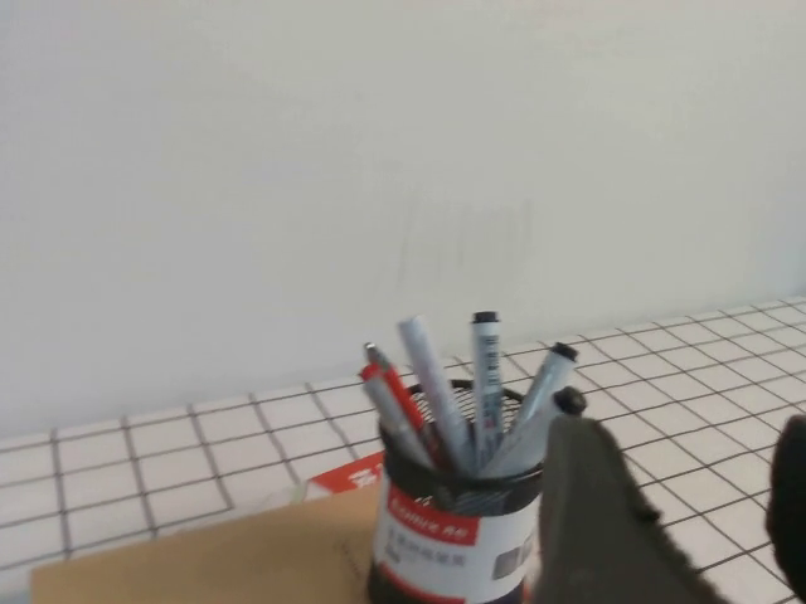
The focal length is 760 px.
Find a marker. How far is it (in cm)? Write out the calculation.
Location: (451, 427)
Edge pixels: (409, 318), (470, 474)
Size in the image = sqrt((470 - 409)^2 + (474 - 318)^2) = 168 px
Actual size ≈ 7.7 cm
Distance = focal length * actual size / size in the image = 760 * 7.7 / 168 = 34.8 cm
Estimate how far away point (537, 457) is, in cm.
33.2
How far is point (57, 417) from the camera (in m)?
0.53
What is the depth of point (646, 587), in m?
0.06
